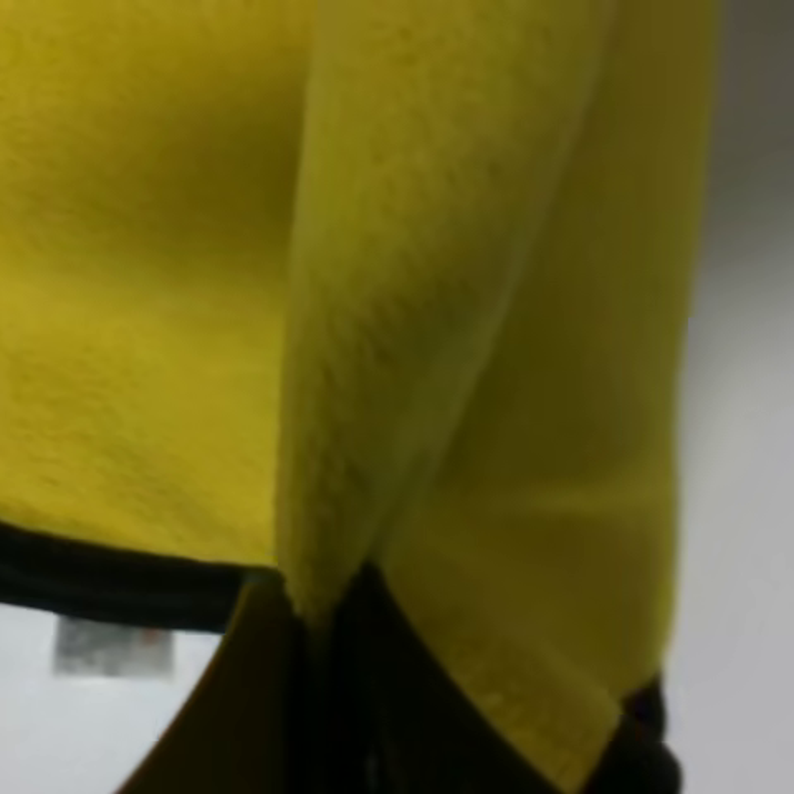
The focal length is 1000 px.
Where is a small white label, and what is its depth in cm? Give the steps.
Pixel: (114, 645)
Edge pixels: (54, 645), (173, 659)
Apparent size = √((173 − 54)² + (659 − 645)²) = 120 px
Actual size ≈ 2.5 cm
Depth = focal length × actual size ÷ apparent size = 1000 × 2.5 ÷ 120 = 20.8 cm
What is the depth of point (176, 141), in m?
0.179
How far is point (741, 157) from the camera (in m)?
0.179
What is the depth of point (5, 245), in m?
0.186
